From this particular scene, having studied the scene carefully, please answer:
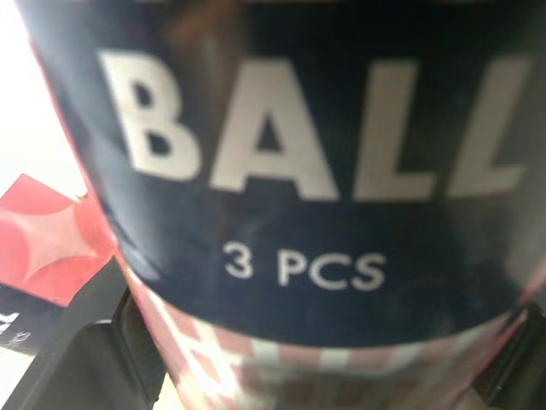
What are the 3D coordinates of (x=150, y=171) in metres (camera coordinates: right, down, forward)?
(-0.016, -0.004, 0.044)

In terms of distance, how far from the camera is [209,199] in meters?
0.044

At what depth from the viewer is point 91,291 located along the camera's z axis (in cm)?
6.1

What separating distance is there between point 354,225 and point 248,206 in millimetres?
13

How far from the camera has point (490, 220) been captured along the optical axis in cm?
4.3

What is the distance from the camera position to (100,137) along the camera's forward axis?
0.045 meters

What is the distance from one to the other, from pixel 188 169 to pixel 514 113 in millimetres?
38

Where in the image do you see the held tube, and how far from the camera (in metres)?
(281,170), 0.040 metres

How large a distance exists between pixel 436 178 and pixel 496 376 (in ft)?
0.149

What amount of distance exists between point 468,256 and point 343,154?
0.024m

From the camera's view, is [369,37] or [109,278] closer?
[369,37]

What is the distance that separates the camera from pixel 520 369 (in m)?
0.057

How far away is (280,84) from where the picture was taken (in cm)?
3.5

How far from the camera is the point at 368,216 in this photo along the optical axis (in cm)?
4.1

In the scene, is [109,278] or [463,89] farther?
[109,278]

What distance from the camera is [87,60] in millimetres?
40

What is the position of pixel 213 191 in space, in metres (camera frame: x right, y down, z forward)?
(-0.008, -0.002, 0.043)
